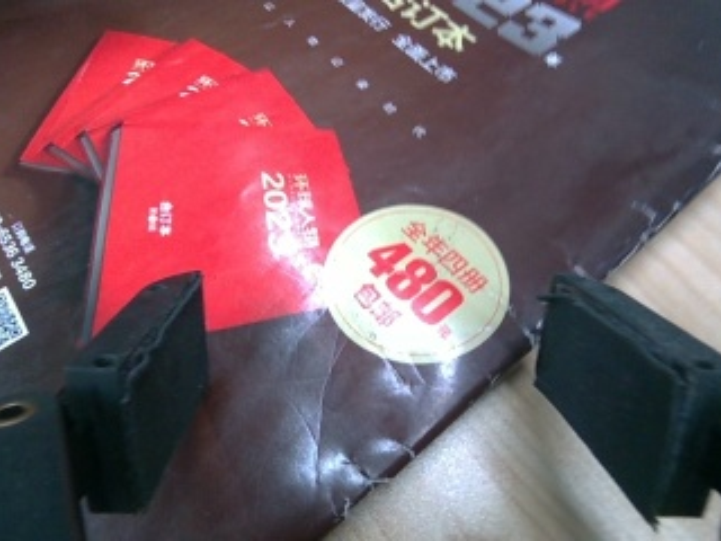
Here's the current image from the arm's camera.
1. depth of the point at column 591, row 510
3.9 inches
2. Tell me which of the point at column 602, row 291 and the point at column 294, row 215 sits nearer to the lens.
The point at column 602, row 291
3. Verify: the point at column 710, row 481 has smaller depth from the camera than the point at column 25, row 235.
Yes
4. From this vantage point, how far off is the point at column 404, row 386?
4.1 inches
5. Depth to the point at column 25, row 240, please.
4.6 inches
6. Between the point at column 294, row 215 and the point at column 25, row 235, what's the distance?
2.7 inches
